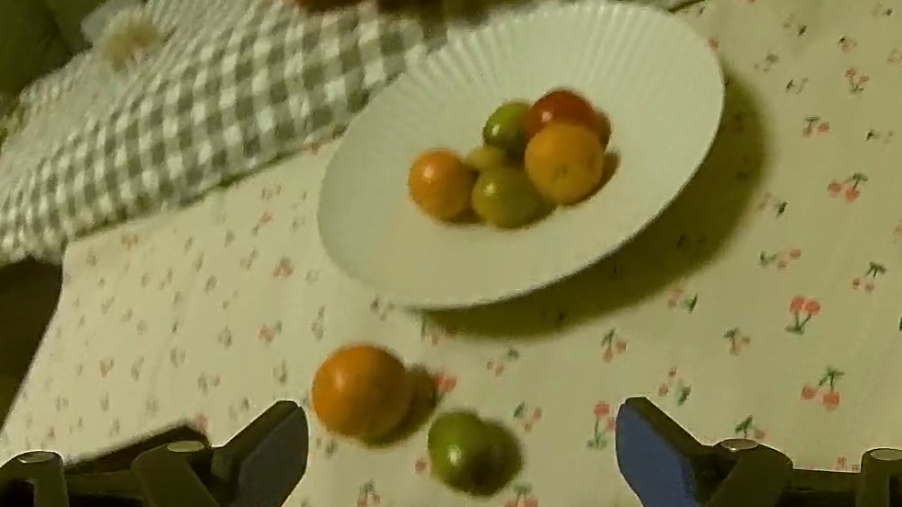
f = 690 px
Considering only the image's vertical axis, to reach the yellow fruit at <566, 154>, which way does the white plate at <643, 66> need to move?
Down
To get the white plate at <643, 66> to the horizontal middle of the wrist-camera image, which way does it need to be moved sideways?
Left
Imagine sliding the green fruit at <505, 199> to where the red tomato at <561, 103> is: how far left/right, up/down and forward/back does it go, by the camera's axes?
0.028 m right, 0.048 m up, 0.012 m forward
